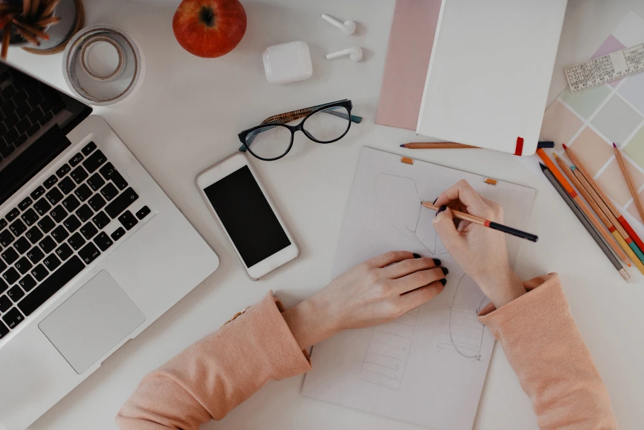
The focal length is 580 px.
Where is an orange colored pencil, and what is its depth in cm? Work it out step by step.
Pixel: (583, 205)
Edge pixels: (538, 149), (629, 266)
Size in the image = √((629 - 538)² + (266 - 149)²) = 148 px
Real size ≈ 16.8 cm
Distance = focal length · real size / size in the image = 580 · 16.8 / 148 = 65.8 cm
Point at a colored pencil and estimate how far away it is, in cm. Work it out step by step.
Pixel: (456, 146)
Edge pixels: (400, 146), (554, 144)
Size in the image = √((554 - 400)² + (146 - 144)²) = 154 px
Real size ≈ 17.3 cm
Distance = focal length · real size / size in the image = 580 · 17.3 / 154 = 65.2 cm
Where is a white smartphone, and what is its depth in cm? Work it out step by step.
Pixel: (246, 216)
Edge pixels: (217, 164), (276, 267)
Size in the image = √((276 - 217)² + (267 - 164)²) = 119 px
Real size ≈ 13.5 cm
Distance = focal length · real size / size in the image = 580 · 13.5 / 119 = 65.8 cm
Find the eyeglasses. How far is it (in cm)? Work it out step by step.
Pixel: (311, 126)
Edge pixels: (240, 147), (360, 117)
Size in the image = √((360 - 240)² + (147 - 117)²) = 124 px
Real size ≈ 14.1 cm
Distance = focal length · real size / size in the image = 580 · 14.1 / 124 = 66.0 cm
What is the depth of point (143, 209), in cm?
63.3
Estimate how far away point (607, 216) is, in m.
0.66
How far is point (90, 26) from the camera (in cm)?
61.5
